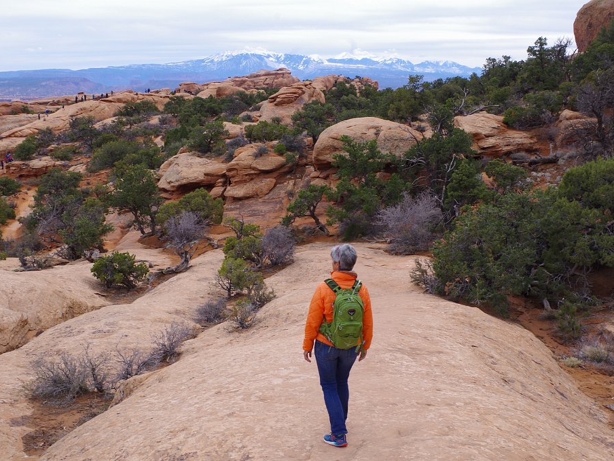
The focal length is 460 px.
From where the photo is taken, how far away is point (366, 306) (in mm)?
3960

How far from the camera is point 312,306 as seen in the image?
386cm

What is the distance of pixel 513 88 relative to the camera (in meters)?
26.6

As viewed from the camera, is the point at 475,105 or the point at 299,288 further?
the point at 475,105

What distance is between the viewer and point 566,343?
9.25 meters

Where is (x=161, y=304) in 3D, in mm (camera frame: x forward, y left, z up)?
(11332, 3650, -1861)

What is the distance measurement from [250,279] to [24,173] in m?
29.3

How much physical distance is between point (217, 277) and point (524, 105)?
61.8ft

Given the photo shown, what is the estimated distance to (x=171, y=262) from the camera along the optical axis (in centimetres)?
1756

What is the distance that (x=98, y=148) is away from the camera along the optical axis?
116ft

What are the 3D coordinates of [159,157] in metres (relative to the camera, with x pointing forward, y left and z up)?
(28.99, 9.47, 4.68)

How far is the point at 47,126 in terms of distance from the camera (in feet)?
142

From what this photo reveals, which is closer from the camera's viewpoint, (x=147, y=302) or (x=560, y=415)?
(x=560, y=415)

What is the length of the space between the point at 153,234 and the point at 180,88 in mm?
60048

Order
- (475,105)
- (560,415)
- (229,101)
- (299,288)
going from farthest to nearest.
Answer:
(229,101), (475,105), (299,288), (560,415)

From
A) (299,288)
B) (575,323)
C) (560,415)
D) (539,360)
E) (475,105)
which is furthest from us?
(475,105)

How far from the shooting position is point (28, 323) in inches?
424

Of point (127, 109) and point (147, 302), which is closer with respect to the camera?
point (147, 302)

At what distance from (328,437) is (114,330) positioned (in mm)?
7207

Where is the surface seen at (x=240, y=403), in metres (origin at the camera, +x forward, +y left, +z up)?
(4.73, 0.70, -1.80)

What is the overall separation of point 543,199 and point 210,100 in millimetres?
37835

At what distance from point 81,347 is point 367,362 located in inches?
242

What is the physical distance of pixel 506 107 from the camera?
81.6 ft
